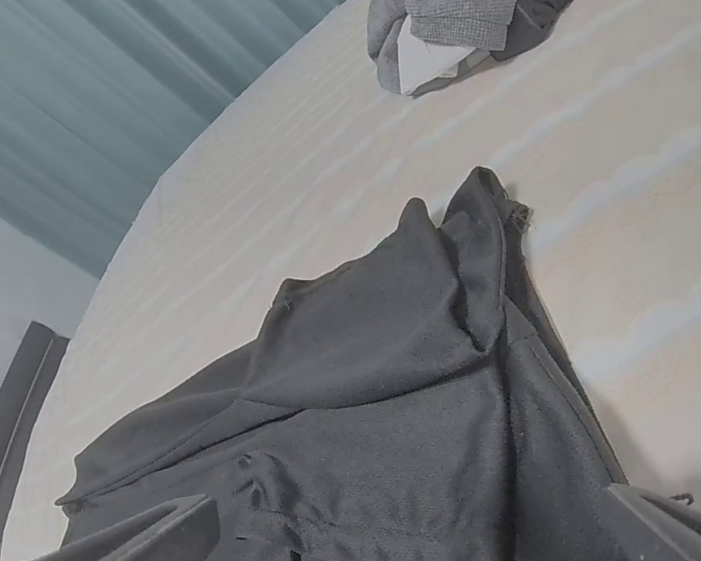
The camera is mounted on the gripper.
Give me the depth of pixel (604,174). It's about 18.5 cm away.
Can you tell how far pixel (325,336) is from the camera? It's 24.9 cm away.
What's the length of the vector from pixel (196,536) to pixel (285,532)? About 11.7 cm.
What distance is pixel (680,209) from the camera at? Somewhere near 14.6 cm.
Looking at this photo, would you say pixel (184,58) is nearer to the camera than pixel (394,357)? Nope
